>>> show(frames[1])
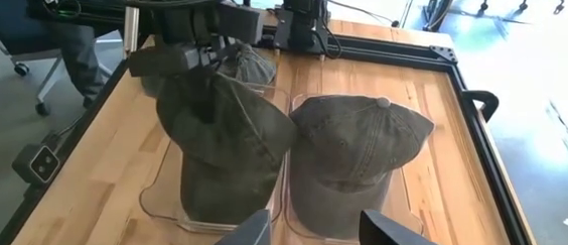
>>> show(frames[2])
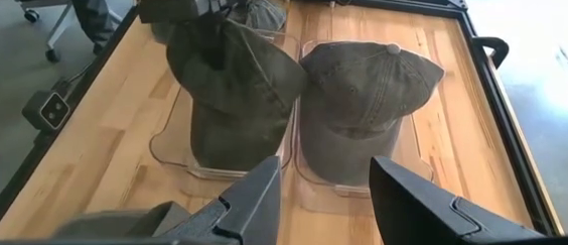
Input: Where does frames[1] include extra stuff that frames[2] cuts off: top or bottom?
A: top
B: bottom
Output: A
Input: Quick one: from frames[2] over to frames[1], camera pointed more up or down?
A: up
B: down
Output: A
